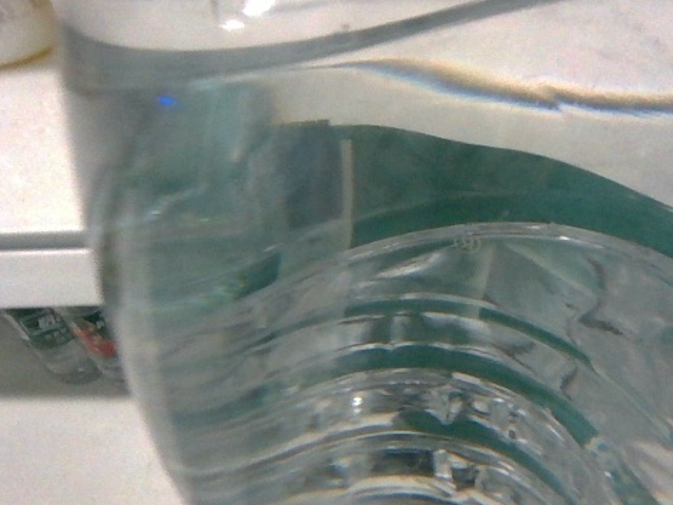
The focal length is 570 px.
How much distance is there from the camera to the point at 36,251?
9.65 inches

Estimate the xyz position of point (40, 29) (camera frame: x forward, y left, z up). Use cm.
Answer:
(34.2, 16.4, 12.4)

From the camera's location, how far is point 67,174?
0.275 meters

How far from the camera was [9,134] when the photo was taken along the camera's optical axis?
310 millimetres

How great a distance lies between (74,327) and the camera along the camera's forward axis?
47.8 centimetres

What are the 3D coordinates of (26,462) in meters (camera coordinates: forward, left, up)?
(0.510, 0.270, -0.185)

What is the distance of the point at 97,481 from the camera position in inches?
19.09

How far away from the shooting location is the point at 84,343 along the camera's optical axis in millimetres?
486

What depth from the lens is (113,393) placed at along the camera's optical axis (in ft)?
1.796

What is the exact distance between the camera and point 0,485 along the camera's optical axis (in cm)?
49.8

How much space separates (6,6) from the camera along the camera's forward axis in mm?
330
